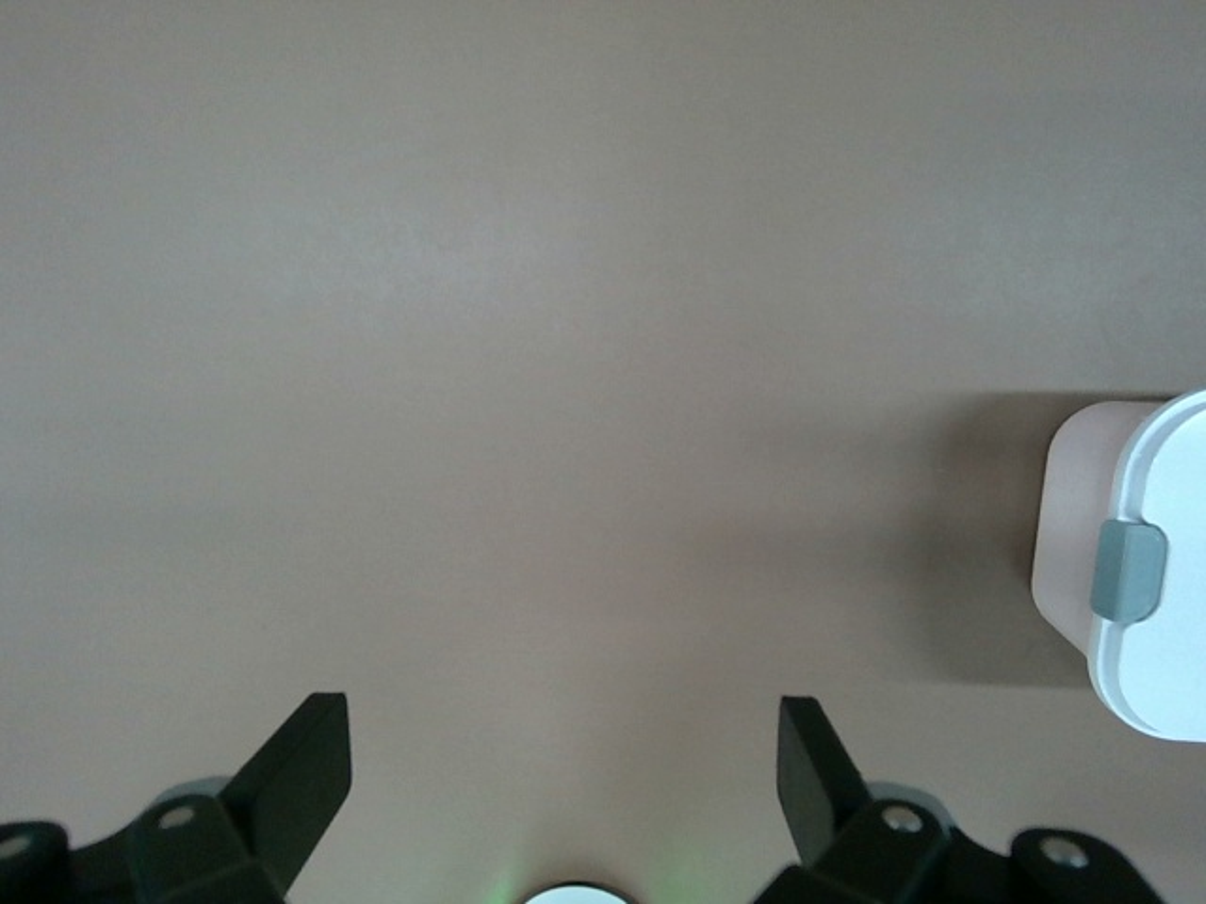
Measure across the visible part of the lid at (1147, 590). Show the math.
Physical span ~ 20.7 cm
Edges: (1147, 420), (1147, 731)
Span in the image = 731 - 420 = 311 px
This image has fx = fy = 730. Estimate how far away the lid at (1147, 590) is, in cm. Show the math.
Distance from the camera = focal length * physical span / span in the image = 730 * 20.7 / 311 = 48.6 cm
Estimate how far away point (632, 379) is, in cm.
61.0
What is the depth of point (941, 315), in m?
0.59
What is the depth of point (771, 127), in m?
0.57
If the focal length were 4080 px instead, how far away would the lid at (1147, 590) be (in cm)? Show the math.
Distance from the camera = focal length * physical span / span in the image = 4080 * 20.7 / 311 = 271.6 cm
